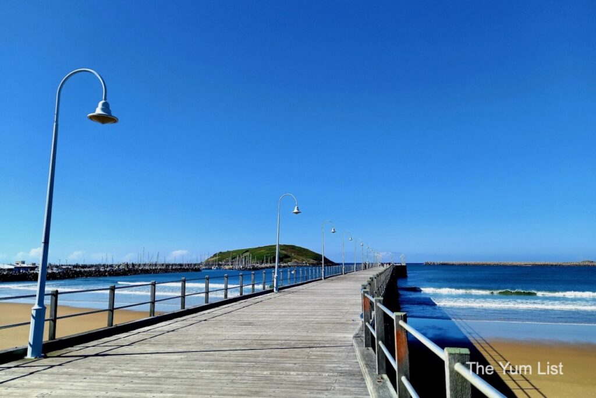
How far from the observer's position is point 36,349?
6.97 m

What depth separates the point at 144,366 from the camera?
20.9ft

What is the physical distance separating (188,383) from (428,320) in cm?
2594

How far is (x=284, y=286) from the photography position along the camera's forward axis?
2350cm

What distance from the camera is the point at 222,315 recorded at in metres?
12.3

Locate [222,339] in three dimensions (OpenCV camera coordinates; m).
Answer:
(-1.62, 2.99, 8.55)

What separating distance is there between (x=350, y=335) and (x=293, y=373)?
3167mm

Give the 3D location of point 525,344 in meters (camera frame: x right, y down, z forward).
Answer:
(10.68, 6.81, 18.81)

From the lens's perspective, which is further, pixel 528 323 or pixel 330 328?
pixel 528 323

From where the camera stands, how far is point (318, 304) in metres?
15.1

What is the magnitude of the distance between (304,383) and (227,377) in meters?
1.15

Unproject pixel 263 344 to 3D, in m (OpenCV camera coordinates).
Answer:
(-0.68, 2.92, 8.05)

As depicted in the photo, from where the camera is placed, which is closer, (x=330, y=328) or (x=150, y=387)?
(x=150, y=387)

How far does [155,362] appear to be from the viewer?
662 centimetres

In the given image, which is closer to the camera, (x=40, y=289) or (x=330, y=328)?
(x=40, y=289)

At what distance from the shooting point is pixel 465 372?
6.70 feet

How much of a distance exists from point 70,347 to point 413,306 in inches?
1354

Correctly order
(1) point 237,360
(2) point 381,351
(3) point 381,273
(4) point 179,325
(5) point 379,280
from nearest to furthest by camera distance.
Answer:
1. (2) point 381,351
2. (1) point 237,360
3. (4) point 179,325
4. (5) point 379,280
5. (3) point 381,273

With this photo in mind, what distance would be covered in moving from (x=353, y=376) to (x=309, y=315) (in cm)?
648

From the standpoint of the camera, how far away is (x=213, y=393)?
201 inches

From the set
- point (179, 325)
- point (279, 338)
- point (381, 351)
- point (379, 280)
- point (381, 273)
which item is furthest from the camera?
point (381, 273)

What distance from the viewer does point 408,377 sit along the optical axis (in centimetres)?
356

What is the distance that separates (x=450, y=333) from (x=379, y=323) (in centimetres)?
1956
